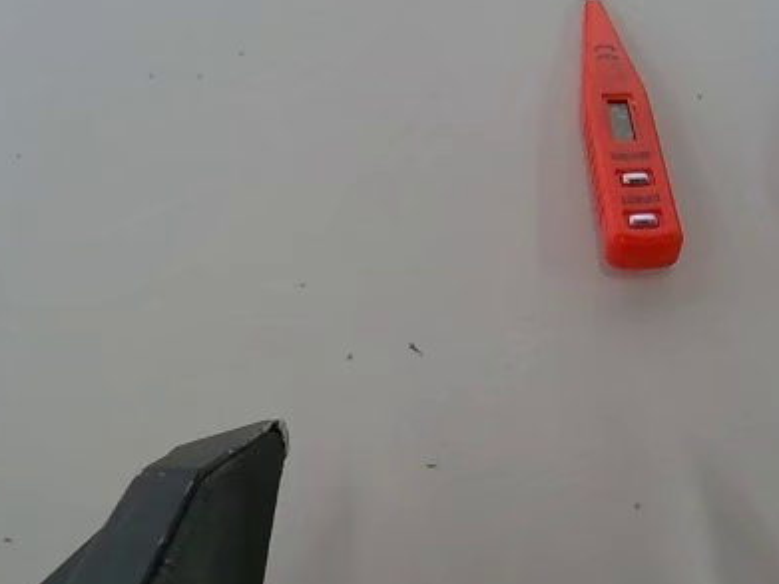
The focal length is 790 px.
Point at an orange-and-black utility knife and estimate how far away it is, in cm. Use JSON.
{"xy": [640, 232], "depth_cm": 17.0}
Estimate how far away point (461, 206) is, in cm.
18.8
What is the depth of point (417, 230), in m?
0.185
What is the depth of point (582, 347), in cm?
16.8
